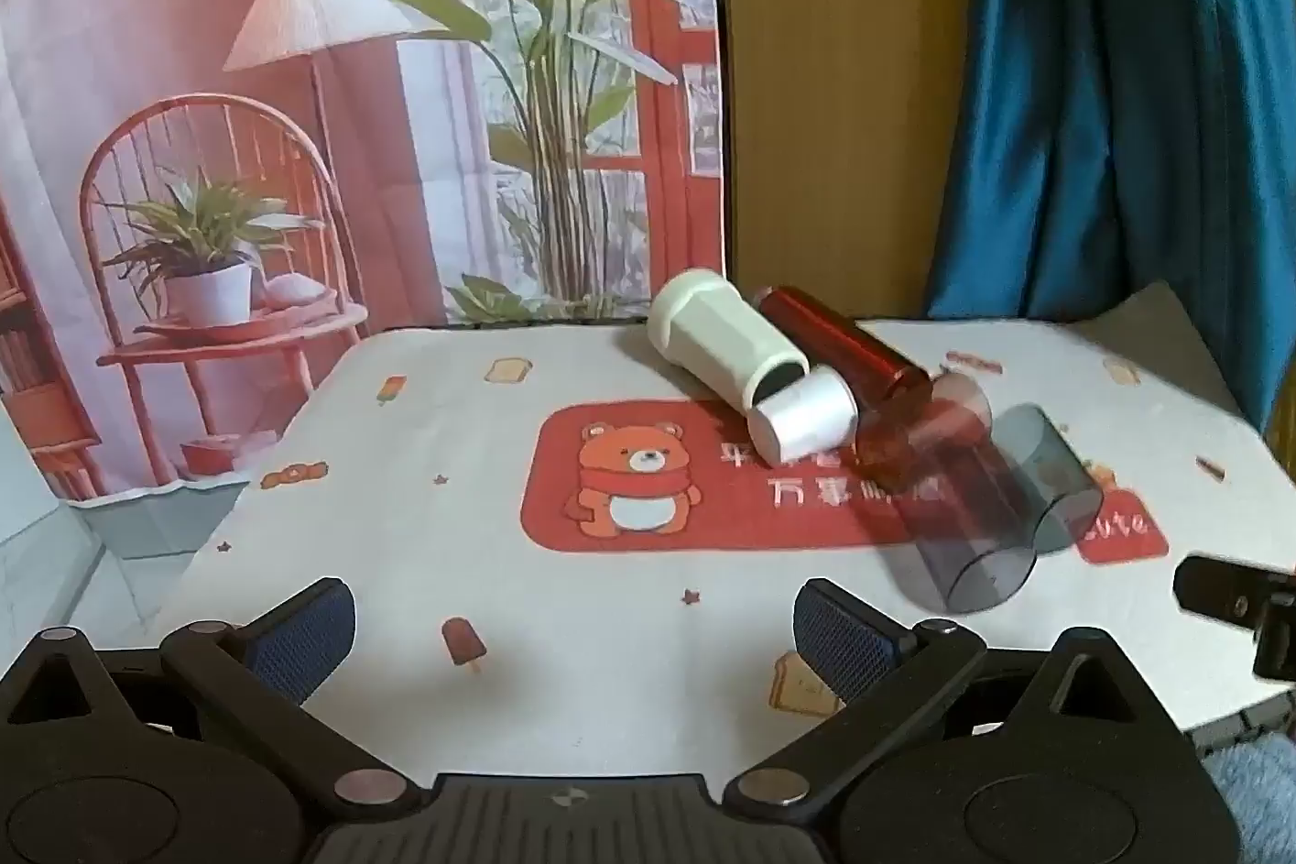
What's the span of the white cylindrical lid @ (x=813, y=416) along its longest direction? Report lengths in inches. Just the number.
3.3

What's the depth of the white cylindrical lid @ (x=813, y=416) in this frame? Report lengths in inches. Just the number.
18.8

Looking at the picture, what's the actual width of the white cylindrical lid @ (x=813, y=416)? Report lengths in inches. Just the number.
2.1

